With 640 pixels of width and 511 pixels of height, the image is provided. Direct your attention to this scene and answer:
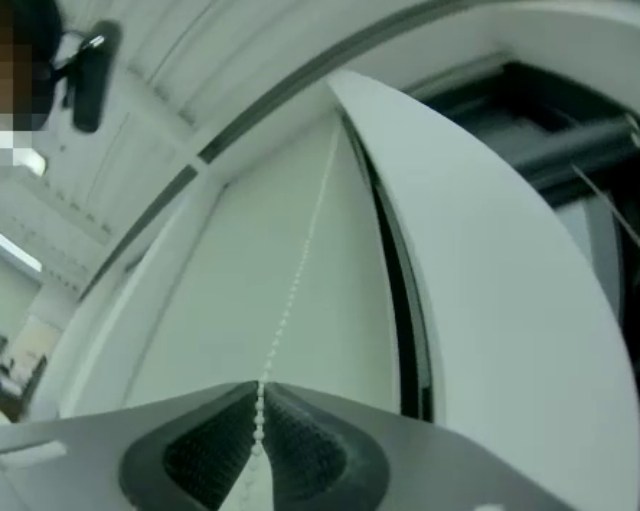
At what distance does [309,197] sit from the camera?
22.02 inches

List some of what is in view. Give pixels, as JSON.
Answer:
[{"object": "bead chain", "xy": [290, 298]}]

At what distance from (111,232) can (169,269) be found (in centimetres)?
192.9

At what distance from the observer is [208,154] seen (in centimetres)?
113.9

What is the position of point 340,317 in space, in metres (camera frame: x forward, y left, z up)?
(0.303, -0.031, -0.087)

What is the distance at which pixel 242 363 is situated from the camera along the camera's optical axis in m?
0.313

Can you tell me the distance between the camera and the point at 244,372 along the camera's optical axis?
0.300 m

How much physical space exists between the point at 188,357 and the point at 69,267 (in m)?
3.994

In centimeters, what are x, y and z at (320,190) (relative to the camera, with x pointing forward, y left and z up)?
(55.3, -0.5, 16.5)

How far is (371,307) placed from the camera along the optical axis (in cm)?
29.3

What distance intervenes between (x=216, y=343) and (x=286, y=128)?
94.3 centimetres

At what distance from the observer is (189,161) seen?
42.59 inches

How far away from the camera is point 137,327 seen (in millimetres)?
494

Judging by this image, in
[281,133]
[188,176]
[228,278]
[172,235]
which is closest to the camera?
[228,278]

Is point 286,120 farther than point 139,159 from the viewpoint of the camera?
No

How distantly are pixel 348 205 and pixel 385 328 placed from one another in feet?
0.929

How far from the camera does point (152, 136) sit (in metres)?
1.067

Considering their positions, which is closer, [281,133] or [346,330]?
[346,330]
